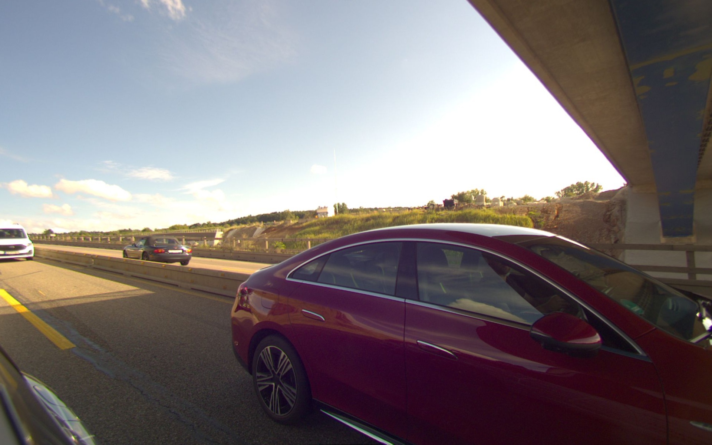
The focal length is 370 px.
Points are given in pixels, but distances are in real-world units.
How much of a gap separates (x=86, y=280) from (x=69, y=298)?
325cm

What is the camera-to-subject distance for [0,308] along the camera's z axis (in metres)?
7.07

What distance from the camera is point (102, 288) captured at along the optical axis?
9313mm

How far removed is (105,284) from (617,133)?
2490 centimetres

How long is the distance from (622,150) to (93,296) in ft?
96.5

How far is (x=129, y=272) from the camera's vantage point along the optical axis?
1169 centimetres

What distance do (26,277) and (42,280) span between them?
136 centimetres

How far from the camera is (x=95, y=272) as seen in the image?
12797mm

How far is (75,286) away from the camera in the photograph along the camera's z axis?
32.1ft

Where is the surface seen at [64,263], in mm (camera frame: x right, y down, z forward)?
(-12686, 1834, 16418)

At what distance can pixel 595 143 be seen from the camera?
22516mm

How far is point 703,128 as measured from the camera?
1642 centimetres

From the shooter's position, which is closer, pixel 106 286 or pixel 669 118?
pixel 106 286

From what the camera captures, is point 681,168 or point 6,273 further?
point 681,168

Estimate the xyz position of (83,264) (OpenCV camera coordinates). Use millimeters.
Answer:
(-10626, 1666, 14749)

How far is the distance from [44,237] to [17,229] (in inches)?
2129

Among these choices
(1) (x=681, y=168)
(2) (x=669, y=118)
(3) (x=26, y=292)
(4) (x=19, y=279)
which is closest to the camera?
(3) (x=26, y=292)

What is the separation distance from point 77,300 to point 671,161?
27144 millimetres

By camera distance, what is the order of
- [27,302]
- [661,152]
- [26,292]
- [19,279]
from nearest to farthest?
[27,302]
[26,292]
[19,279]
[661,152]

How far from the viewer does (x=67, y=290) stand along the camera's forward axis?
9002mm

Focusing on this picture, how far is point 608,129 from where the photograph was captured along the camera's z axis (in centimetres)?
1963

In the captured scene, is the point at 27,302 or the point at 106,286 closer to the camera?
the point at 27,302

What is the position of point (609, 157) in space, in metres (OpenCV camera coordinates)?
(18.52, -4.45, 26.45)
